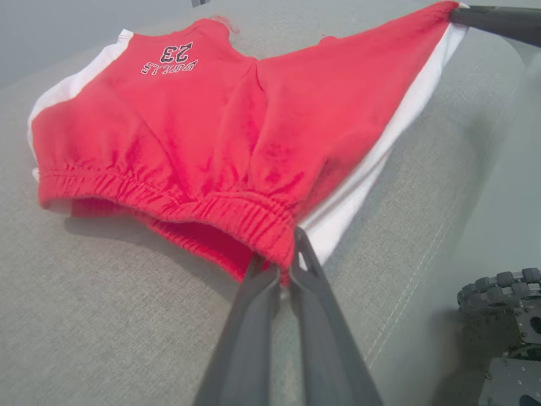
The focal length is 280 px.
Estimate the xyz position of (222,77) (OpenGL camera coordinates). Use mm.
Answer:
(-45, 120, -273)

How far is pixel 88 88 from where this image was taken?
245 mm

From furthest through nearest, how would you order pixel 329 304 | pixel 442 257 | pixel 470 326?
pixel 470 326, pixel 442 257, pixel 329 304

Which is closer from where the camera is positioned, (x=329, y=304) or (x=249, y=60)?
(x=329, y=304)

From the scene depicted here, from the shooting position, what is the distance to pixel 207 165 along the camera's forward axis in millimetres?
192

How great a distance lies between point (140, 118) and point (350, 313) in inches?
7.92

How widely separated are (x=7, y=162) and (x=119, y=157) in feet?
0.445

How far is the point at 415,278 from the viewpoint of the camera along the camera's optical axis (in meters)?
0.195

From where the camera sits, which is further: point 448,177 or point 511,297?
point 511,297

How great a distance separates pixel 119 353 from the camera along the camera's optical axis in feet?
0.509

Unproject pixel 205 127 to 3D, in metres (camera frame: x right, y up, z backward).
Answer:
(-0.050, 0.058, -0.222)

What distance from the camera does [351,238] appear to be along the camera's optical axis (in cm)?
20.3

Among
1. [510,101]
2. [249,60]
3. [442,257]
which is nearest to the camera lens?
[442,257]

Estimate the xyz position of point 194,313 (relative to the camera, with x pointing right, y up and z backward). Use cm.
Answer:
(-4.6, -6.8, -17.0)

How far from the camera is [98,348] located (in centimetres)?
15.6

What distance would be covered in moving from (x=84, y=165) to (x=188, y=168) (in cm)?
6.1

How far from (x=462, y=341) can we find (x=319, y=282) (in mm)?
489

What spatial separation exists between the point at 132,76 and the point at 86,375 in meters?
0.251

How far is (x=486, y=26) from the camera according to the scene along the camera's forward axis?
21.1 centimetres

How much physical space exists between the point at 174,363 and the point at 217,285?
4.9 cm

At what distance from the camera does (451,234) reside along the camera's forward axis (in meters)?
0.210

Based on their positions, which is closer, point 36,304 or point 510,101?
point 36,304

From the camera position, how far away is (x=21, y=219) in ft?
0.654
